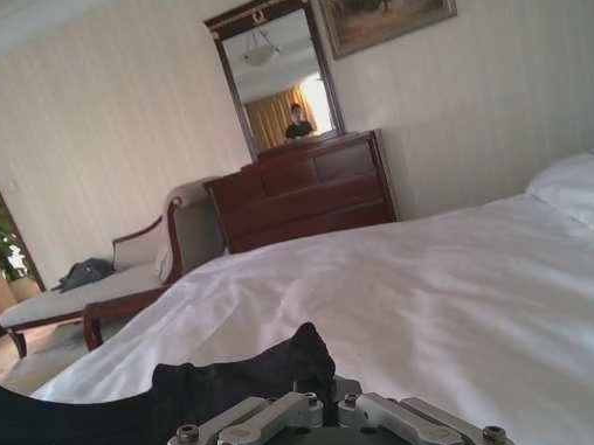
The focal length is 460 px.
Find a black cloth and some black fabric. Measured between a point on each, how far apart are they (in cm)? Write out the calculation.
Black cloth: pixel (298, 130), depth ≈ 321.6 cm
Black fabric: pixel (92, 270), depth ≈ 364.4 cm
Difference in the image plane ≈ 191.6 cm
Depth difference = 364.4 - 321.6 = 42.8 cm
Distance = √(difference in the image plane² + depth difference²) = √(191.6² + 42.8²) = 196.3 cm
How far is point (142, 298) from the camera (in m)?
1.667
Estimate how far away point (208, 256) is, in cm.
326.4
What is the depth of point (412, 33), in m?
2.896
